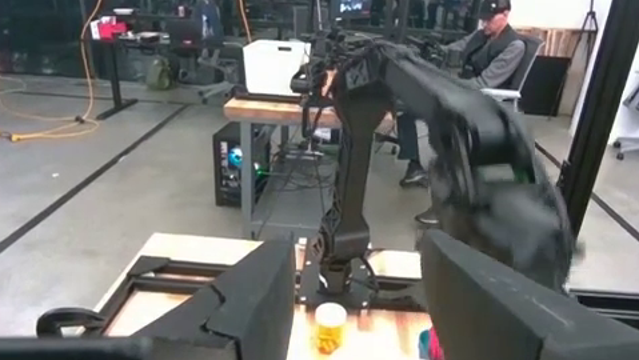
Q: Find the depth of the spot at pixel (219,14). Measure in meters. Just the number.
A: 4.83
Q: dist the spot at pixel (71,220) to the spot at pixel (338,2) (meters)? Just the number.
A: 2.37
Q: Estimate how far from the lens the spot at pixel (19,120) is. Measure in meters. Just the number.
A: 4.33
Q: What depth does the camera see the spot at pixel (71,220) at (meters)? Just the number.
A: 2.71
